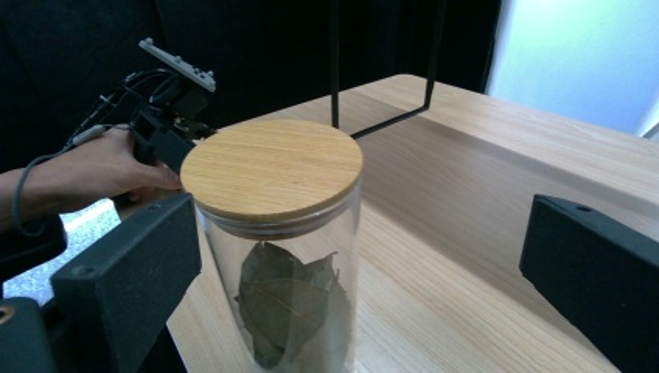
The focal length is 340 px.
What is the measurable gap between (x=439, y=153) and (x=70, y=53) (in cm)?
101.8

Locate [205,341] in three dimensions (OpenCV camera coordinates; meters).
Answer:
(-0.085, 0.107, 0.232)

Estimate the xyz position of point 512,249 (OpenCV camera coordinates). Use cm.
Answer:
(16.1, 5.5, 29.4)

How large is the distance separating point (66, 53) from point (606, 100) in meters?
2.006

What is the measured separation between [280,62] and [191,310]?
4.093 feet

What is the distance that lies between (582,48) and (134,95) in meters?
1.801

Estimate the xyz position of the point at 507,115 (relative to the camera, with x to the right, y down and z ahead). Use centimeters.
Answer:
(28.4, -11.3, 53.0)

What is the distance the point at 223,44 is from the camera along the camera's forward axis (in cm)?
118.3

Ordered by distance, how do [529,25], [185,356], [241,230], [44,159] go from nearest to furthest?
[241,230] → [185,356] → [44,159] → [529,25]

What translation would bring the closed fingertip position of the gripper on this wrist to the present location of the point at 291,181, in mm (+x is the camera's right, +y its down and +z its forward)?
(-22, -10, 5)

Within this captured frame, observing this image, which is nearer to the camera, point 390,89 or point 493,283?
point 493,283

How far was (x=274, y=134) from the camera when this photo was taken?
0.146 metres

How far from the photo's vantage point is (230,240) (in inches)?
4.48

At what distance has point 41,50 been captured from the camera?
34.09 inches

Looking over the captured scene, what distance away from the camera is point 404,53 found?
1590 mm

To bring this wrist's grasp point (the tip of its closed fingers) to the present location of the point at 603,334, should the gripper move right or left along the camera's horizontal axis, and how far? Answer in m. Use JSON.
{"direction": "right", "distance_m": 0.048}

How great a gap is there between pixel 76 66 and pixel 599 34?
6.283 ft

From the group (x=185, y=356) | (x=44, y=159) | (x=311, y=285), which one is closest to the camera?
(x=311, y=285)

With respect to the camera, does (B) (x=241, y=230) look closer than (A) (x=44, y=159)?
Yes

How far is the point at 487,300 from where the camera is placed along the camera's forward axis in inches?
9.90

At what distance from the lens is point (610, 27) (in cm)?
136.5

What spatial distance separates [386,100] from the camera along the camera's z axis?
601 mm

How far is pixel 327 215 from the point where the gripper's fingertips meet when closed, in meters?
0.009

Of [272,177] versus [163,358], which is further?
[163,358]

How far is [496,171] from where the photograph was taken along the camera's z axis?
1.300 feet

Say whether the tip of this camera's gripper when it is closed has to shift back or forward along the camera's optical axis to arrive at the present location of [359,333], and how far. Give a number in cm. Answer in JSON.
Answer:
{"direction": "forward", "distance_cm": 12.1}
